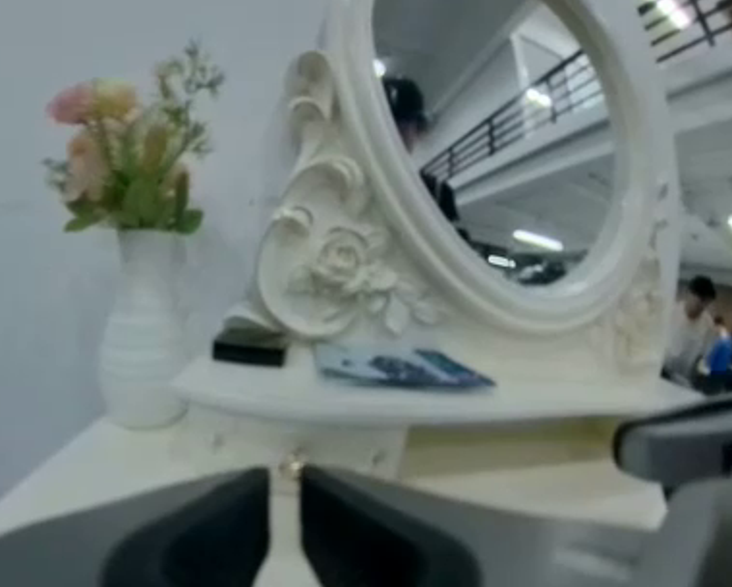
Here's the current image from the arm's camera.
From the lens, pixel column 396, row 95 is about 12.9 inches away.
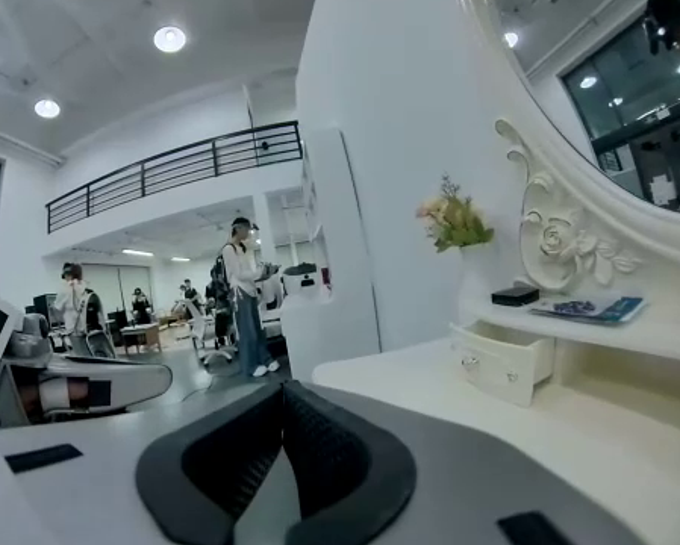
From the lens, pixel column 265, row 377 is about 76.7 inches away.
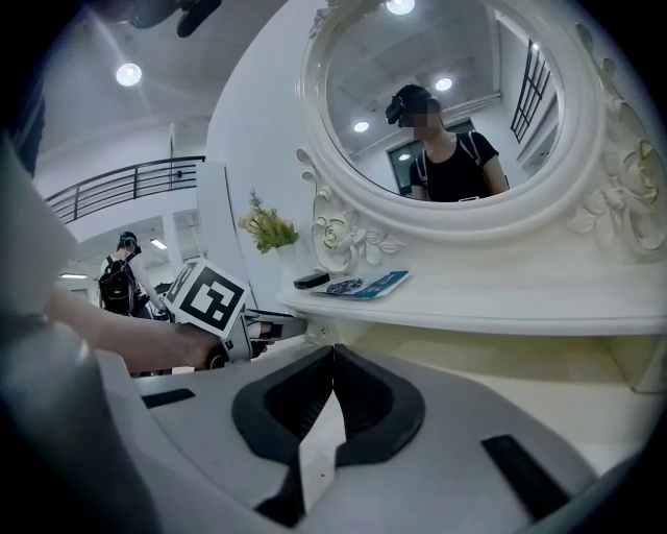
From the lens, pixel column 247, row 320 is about 7.0 inches away.
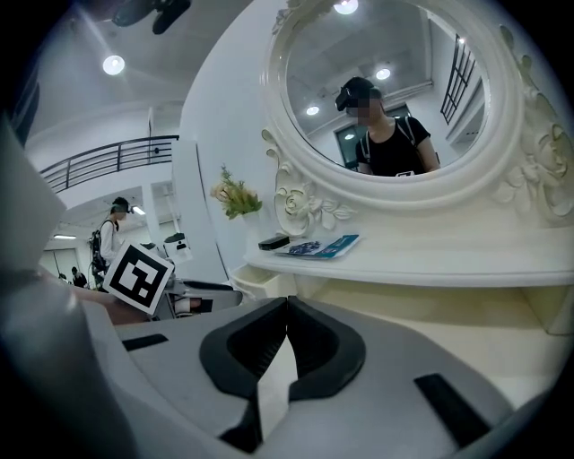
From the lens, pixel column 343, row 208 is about 9.7 inches away.
